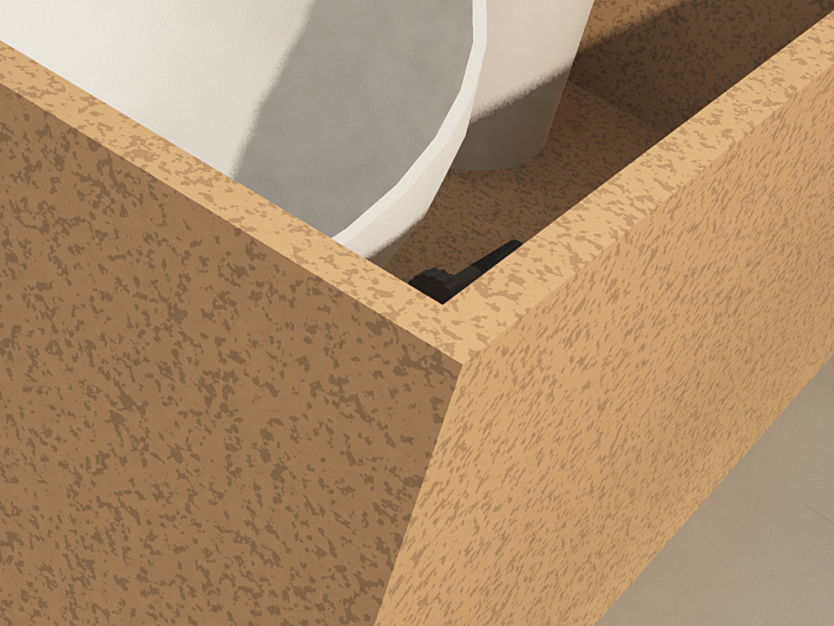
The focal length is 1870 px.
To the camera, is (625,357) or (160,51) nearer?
(625,357)

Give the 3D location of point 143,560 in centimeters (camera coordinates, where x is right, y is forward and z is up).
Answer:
(-4.7, 32.0, -4.2)

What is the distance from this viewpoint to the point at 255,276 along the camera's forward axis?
27.9 cm

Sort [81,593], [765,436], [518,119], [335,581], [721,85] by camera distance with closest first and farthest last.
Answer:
[335,581], [81,593], [765,436], [518,119], [721,85]

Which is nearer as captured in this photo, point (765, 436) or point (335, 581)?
point (335, 581)

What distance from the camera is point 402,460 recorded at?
27.8 cm

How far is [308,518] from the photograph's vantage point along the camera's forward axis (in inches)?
11.57

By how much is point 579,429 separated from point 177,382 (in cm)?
8.5

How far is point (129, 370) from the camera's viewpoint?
11.91 inches

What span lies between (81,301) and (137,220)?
0.022 m

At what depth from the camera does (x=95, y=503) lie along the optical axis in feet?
1.053

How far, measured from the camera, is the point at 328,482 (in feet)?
0.946

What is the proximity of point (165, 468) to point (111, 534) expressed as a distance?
2.2cm

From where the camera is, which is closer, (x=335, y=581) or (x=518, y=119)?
(x=335, y=581)

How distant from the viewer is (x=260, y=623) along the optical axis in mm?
310

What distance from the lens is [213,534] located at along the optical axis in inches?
12.11

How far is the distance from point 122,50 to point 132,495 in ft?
0.685

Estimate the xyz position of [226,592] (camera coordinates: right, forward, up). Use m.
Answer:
(-0.032, 0.312, -0.046)

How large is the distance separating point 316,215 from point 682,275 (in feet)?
0.419

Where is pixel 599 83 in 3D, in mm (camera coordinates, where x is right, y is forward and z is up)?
(67, 693, 85)

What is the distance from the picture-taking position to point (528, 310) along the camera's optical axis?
0.279 meters

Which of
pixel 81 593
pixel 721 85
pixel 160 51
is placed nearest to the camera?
pixel 81 593
